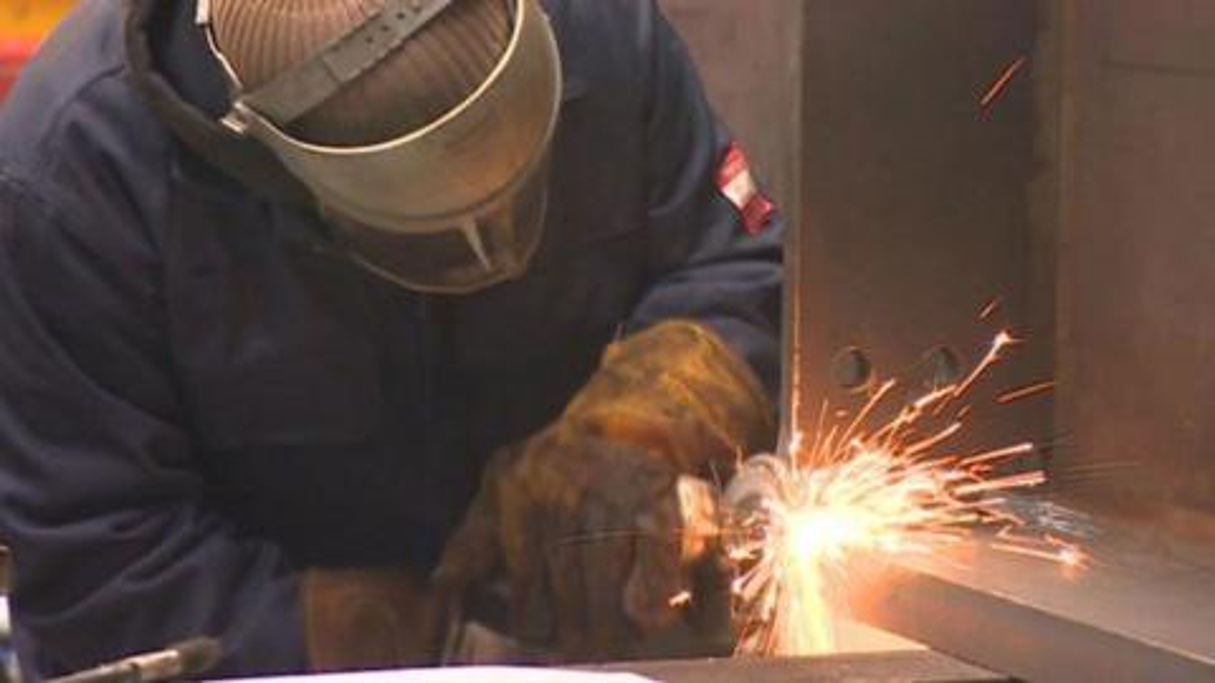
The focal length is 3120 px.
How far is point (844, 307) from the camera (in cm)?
181.6
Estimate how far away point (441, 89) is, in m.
1.967
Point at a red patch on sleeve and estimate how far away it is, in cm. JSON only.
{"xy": [745, 190], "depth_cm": 242.3}
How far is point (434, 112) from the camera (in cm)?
196.7
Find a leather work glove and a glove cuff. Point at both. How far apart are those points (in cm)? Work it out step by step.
Leather work glove: at (611, 494), depth: about 212.9 cm
Glove cuff: at (677, 398), depth: about 218.3 cm
Gap across the image: about 7.9 cm
Depth gap = 218.3 - 212.9 = 5.4 cm
Distance = sqrt(gap across the image^2 + depth gap^2) = sqrt(7.9^2 + 5.4^2) = 9.6 cm
